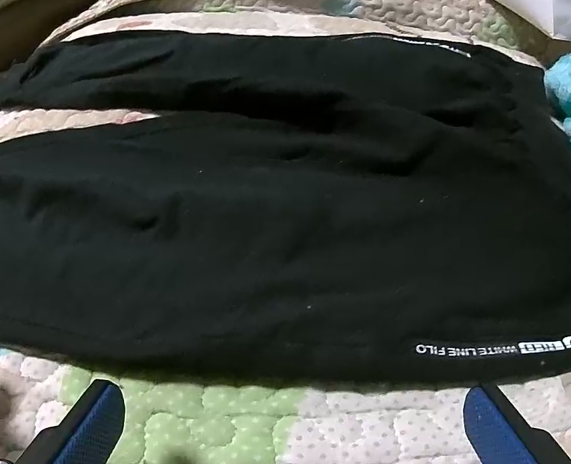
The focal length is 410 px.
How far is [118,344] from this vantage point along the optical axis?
0.15 metres

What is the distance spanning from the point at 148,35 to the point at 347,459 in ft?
1.31

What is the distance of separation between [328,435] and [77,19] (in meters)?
0.59

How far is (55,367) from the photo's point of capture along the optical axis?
5.61 inches

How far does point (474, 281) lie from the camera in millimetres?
188

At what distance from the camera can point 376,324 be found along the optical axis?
0.545 ft

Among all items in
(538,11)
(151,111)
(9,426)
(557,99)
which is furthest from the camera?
(538,11)

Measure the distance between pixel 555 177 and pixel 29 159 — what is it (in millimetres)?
351

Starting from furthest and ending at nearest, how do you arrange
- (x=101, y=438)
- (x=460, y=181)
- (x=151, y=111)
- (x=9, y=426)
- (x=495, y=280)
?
(x=151, y=111)
(x=460, y=181)
(x=495, y=280)
(x=9, y=426)
(x=101, y=438)

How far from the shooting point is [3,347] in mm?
144

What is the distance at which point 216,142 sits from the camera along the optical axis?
9.83 inches

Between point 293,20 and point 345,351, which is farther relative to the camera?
point 293,20

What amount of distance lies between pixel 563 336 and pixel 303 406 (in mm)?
139

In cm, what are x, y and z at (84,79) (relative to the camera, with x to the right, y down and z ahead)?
(-17.1, -13.3, 30.4)

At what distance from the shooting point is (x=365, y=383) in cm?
15.3

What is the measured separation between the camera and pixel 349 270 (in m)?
0.19

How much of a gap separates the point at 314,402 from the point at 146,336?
0.232 ft

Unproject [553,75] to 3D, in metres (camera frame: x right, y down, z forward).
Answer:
(0.263, -0.161, 0.322)

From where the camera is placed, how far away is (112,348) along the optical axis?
0.15 m

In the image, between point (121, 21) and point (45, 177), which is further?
point (121, 21)

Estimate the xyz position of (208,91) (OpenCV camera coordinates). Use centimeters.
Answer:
(-5.3, -9.7, 26.8)

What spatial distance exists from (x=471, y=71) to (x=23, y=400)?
39.5cm

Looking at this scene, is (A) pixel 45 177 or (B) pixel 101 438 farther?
(A) pixel 45 177
